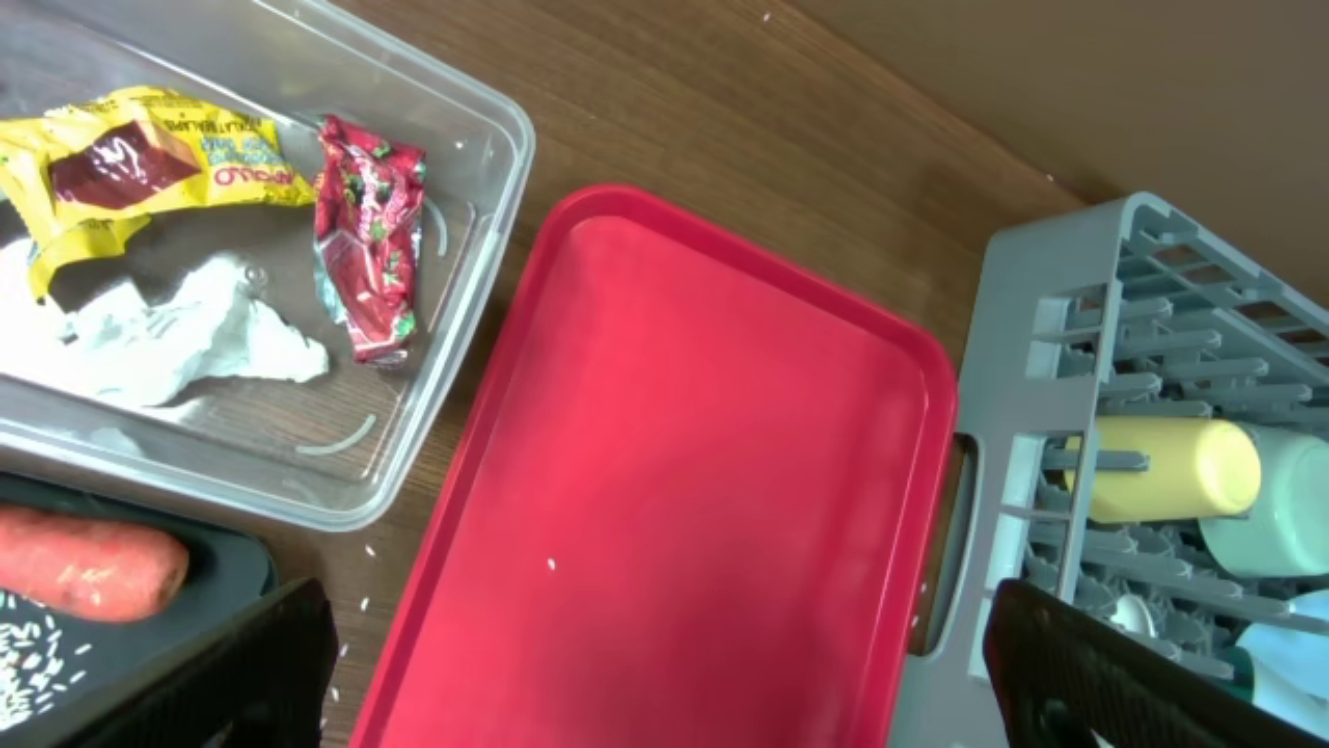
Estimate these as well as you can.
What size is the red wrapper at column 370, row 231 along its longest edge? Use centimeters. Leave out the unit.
10.9
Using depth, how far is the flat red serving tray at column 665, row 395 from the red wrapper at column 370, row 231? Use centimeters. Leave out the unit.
17.9
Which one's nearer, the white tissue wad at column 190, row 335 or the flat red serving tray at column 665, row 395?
white tissue wad
